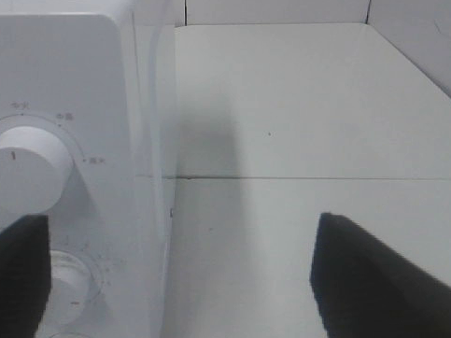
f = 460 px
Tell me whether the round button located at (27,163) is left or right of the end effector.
Left.
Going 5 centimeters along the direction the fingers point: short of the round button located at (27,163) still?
Yes.
